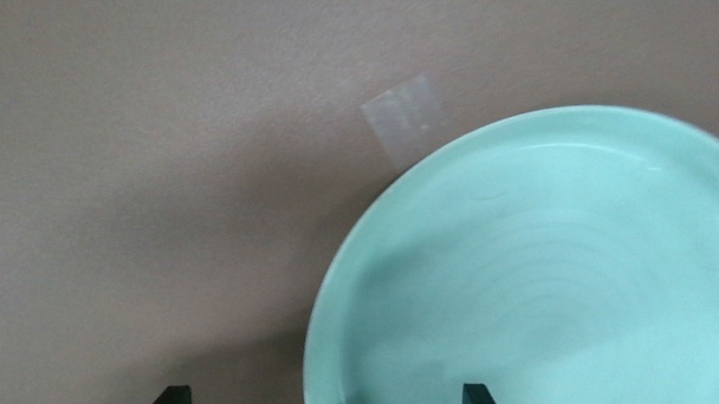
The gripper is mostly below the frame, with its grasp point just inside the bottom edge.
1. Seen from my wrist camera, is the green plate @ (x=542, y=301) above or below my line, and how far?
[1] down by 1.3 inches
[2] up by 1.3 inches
2
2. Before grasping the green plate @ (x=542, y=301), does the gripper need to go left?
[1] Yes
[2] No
2
